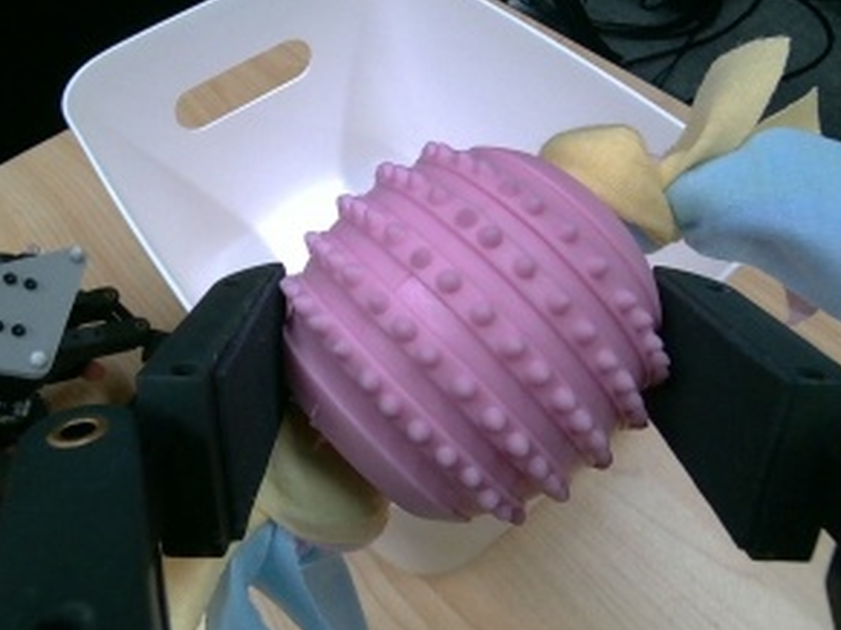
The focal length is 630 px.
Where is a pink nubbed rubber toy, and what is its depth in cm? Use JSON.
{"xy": [478, 356], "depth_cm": 8.5}
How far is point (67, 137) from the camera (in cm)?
46.8
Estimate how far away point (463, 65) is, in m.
0.317
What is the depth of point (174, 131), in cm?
32.3
